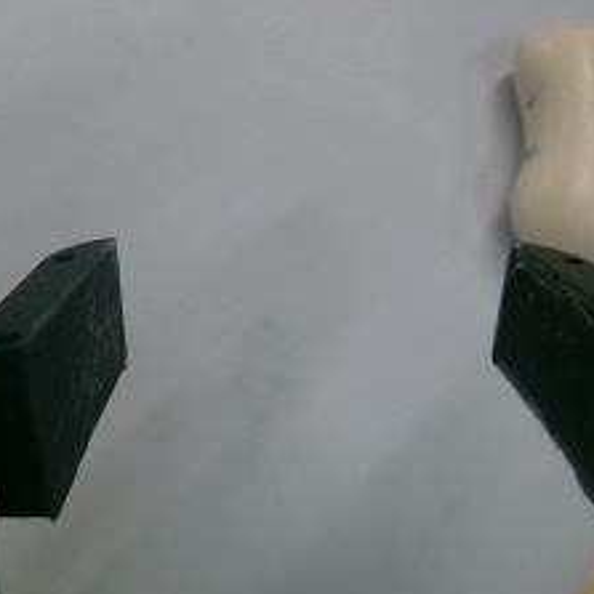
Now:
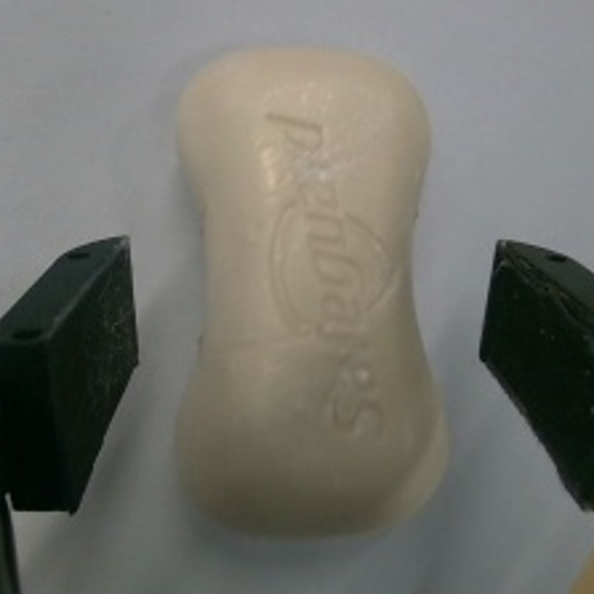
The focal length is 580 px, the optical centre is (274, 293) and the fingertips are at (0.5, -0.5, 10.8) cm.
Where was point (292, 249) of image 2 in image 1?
out of view
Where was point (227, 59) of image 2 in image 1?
[555, 20]
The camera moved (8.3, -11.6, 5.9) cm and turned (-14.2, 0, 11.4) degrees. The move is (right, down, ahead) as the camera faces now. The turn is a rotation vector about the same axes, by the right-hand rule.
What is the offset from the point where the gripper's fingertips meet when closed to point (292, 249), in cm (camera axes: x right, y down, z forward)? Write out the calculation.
Same point in image 1: out of view, so can't triangulate
Depth by eye ≈ 10.2 cm
Right of the camera = (x − centre x) × depth ÷ focal length = (292 − 274) × 10.2 ÷ 580 = 0.3 cm
Down from the camera = (y − centre y) × depth ÷ focal length = (249 − 293) × 10.2 ÷ 580 = -0.8 cm
Offset = (right, down, depth) − fingertips = (0.3, -0.8, 10.2) − (0.5, -0.5, 10.8) = (-0.2, -0.3, -0.6) cm
If I closed now, would that point be between the fingertips? yes
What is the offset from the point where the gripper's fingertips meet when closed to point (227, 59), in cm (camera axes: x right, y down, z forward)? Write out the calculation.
Same point in image 1: (555, 20)
Lens distortion: small
Corrected for the turn = (555, 20) rotated by (14.2, 0, -11.4) degrees = (521, -247)
Shift in y = -247 − 59 = -306 px
Pixels from centre = -247 − 293 = -540 px
Depth = (focal length × move down − pixels from centre × move ahead) ÷ shift = (580 × (-11.6) − (-540) × 5.9) ÷ (-306) = (-6728 − (-3186)) ÷ (-306) = -3542 ÷ (-306) = 11.6 cm
Right of the camera = (x − centre x) × depth ÷ focal length = (227 − 274) × 11.6 ÷ 580 = -0.9 cm
Down from the camera = (y − centre y) × depth ÷ focal length = (59 − 293) × 11.6 ÷ 580 = -4.7 cm
Offset = (right, down, depth) − fingertips = (-0.9, -4.7, 11.6) − (0.5, -0.5, 10.8) = (-1.4, -4.2, 0.8) cm
If I closed now, would that point be between the fingertips? no
